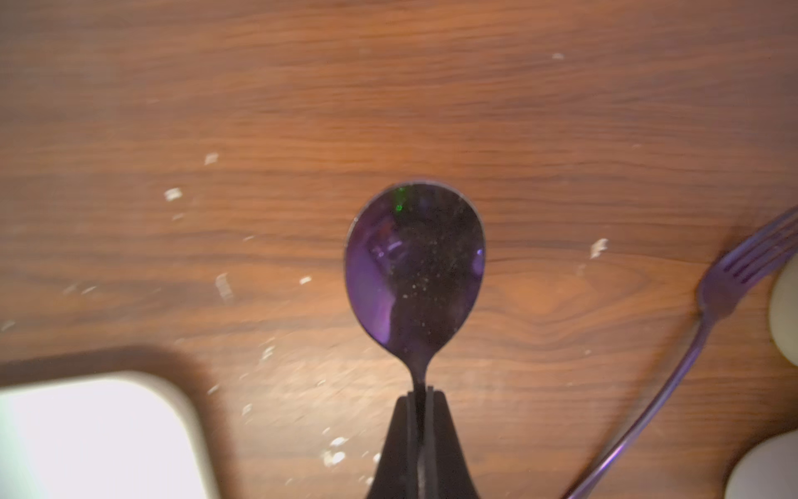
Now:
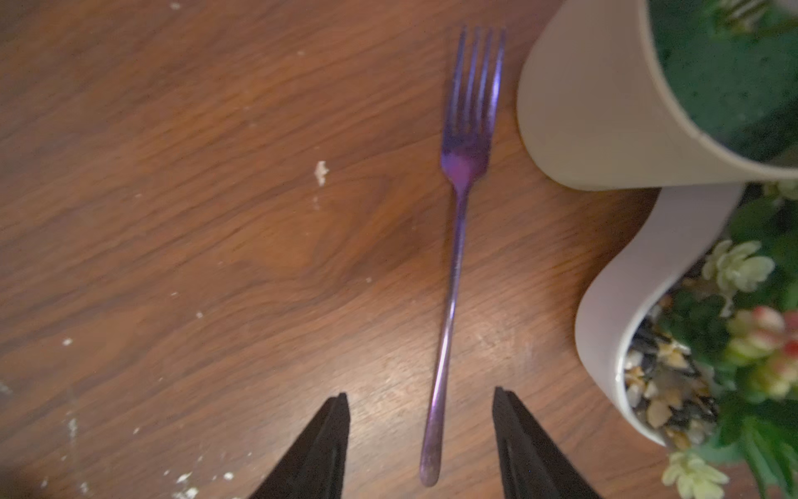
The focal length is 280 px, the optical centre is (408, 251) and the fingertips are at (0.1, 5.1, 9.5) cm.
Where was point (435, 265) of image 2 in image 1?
[645, 366]
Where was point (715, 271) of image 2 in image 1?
out of view
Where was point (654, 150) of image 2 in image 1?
out of view
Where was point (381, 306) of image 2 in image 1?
[585, 378]
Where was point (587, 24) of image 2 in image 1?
out of view
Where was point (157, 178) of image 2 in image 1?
[462, 184]
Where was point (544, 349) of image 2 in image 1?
[693, 474]
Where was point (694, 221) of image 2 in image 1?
out of view
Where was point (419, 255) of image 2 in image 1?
[638, 352]
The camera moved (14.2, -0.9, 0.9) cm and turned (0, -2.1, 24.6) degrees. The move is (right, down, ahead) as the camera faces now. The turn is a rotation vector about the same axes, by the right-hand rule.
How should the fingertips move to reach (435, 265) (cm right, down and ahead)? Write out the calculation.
Match in image 1: (645, 366)
Lens distortion: small
Corrected for the turn = (645, 366) rotated by (0, 2.1, -24.6) degrees = (691, 255)
Shift in x = 691 - 435 = 256 px
Pixels from centre = 691 - 408 = 283 px
Depth = (focal length · move right - pixels from centre · move ahead) / shift = (280 · 14.2 - 283 · 0.9) / 256 = (3976 - 254.7) / 256 = 3721.3 / 256 = 14.5 cm
Right of the camera = (x - centre x) · depth / focal length = (435 - 408) · 14.5 / 280 = 1.4 cm
Down from the camera = (y - centre y) · depth / focal length = (265 - 251) · 14.5 / 280 = 0.7 cm
From the fingertips = (right, down, depth) - fingertips = (1.4, 0.7, 14.5) - (0.1, 5.1, 9.5) = (1.3, -4.4, 5.0) cm
If I closed now, would that point be between the fingertips? no
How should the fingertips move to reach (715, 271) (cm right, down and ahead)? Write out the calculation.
Match in image 1: out of view, so can't triangulate
Depth ≈ 10.1 cm
Right of the camera = (x - centre x) · depth / focal length = (715 - 408) · 10.1 / 280 = 11.1 cm
Down from the camera = (y - centre y) · depth / focal length = (271 - 251) · 10.1 / 280 = 0.7 cm
From the fingertips = (right, down, depth) - fingertips = (11.1, 0.7, 10.1) - (0.1, 5.1, 9.5) = (11.0, -4.4, 0.6) cm
If I closed now, would that point be between the fingertips? no
